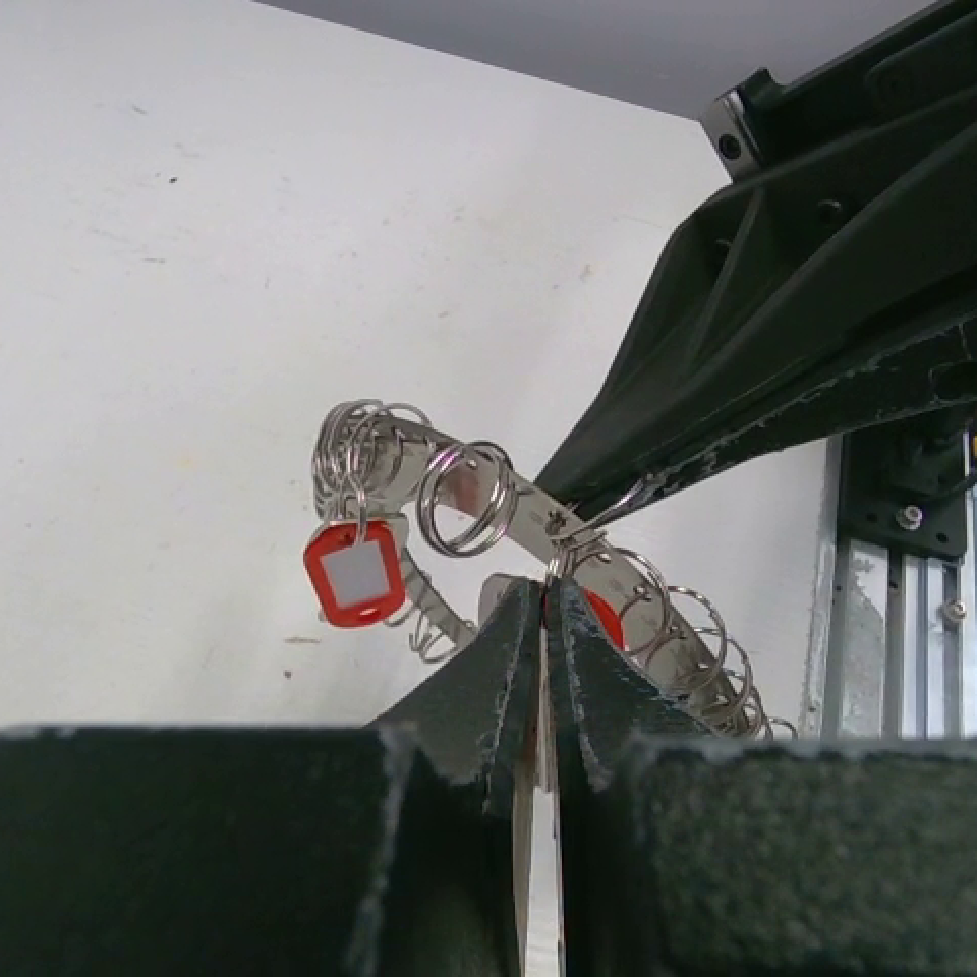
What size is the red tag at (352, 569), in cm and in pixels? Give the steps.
True span ≈ 2.5 cm
Edge pixels: (344, 524), (364, 626)
Span in pixels = √((364 - 344)² + (626 - 524)²) = 104 px
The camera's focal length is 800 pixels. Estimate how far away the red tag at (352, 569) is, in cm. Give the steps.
Distance = focal length × true span / span in pixels = 800 × 2.5 / 104 = 19.2 cm
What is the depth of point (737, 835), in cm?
3.2
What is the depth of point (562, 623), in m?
0.116
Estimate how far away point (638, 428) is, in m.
0.153
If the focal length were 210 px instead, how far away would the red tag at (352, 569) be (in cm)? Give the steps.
Distance = focal length × true span / span in pixels = 210 × 2.5 / 104 = 5.0 cm
